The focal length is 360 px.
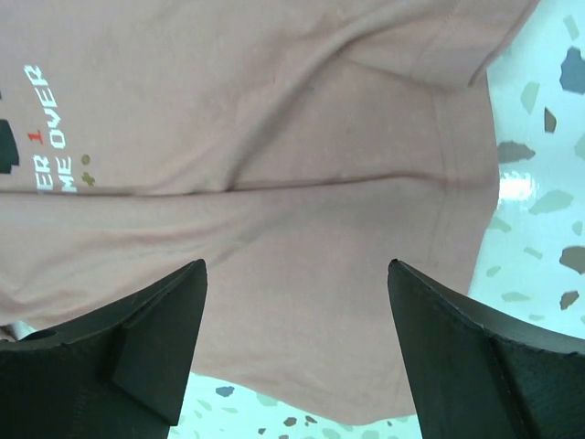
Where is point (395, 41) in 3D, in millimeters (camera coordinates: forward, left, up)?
(183, -49, 94)

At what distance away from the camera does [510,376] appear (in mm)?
63

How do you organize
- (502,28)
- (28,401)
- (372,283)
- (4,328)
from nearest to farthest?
(28,401), (502,28), (372,283), (4,328)

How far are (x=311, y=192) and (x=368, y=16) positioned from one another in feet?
0.324

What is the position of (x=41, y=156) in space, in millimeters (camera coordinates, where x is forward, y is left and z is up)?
(266, 193, 51)

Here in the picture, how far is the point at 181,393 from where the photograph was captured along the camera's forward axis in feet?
0.383

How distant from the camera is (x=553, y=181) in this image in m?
0.188

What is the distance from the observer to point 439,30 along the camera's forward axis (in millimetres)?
177

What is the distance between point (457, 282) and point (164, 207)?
0.661 ft

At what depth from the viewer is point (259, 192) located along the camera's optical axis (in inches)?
9.12

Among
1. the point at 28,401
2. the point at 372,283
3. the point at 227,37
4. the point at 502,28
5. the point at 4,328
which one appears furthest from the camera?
the point at 4,328

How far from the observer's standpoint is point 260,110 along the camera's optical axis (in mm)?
213

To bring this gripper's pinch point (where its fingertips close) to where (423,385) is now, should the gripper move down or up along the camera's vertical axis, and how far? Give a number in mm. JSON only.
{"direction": "down", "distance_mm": 30}

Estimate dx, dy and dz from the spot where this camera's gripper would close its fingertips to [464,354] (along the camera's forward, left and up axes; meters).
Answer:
(-0.069, -0.039, -0.011)

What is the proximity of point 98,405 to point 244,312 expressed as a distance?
0.204 meters

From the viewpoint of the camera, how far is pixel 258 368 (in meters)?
0.288

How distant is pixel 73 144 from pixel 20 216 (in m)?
0.093

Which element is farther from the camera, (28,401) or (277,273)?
(277,273)

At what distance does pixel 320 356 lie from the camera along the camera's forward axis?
0.879ft

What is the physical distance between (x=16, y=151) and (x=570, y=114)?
1.187ft

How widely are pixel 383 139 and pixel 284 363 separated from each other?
183 mm

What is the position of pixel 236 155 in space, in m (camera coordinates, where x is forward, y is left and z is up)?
(0.227, 0.040, 0.044)

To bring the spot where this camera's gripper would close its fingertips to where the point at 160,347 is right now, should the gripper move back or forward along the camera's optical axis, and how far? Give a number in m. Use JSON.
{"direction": "back", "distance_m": 0.050}

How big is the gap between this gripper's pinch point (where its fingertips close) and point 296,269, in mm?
97

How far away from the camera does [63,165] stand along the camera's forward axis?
0.264 metres

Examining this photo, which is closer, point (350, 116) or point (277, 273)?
point (350, 116)

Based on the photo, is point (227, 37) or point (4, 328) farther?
point (4, 328)
